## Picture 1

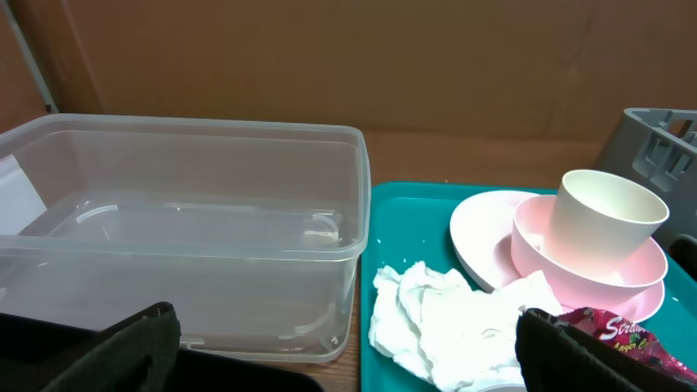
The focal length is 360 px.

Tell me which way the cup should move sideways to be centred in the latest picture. left
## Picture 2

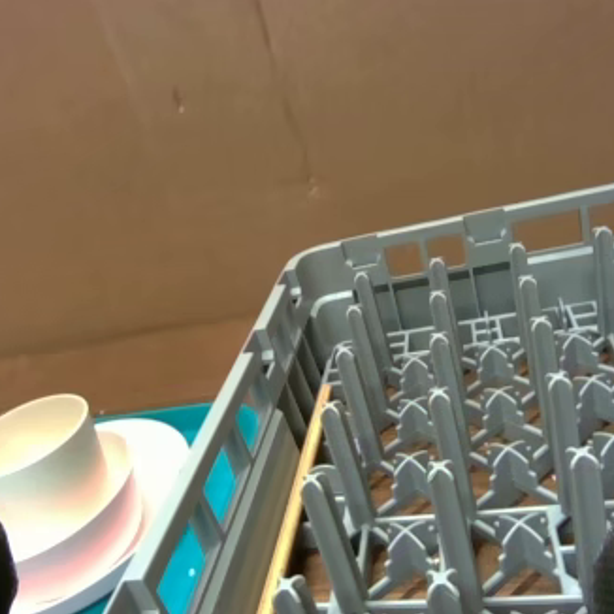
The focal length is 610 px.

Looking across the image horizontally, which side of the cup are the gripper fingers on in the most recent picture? right
